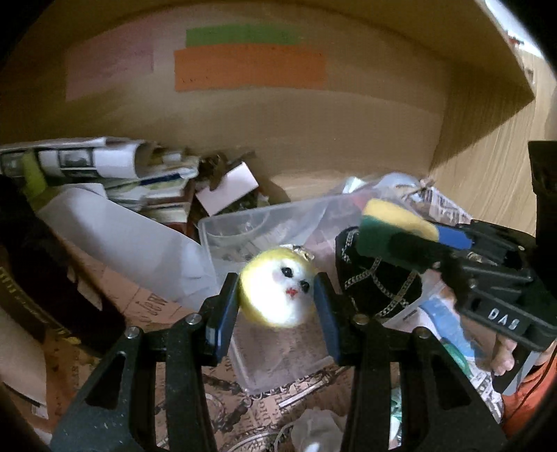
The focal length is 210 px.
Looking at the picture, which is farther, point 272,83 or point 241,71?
point 272,83

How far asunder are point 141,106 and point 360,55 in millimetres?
322

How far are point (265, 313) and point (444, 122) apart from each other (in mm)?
522

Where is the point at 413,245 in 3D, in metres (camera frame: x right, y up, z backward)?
(0.089, -0.014, -0.121)

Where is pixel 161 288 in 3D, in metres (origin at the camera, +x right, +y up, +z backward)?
(-0.117, -0.063, -0.184)

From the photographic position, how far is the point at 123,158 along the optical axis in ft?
0.446

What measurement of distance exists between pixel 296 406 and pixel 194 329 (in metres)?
0.145

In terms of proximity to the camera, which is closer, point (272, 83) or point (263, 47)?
point (263, 47)

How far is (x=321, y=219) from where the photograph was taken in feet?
0.993

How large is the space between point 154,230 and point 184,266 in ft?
0.178

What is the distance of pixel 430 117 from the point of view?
32.4cm

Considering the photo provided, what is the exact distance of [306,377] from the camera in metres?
0.156

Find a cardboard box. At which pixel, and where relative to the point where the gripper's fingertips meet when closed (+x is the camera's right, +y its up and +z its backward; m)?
(313, 115), offset (0.053, 0.198, -0.156)

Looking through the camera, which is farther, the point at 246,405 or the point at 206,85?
the point at 206,85

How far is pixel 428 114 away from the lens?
1.048 ft

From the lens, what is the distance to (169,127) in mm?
239

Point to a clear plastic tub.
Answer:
(223, 226)

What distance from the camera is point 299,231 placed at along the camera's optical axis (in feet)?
0.951

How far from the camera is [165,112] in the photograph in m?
0.224
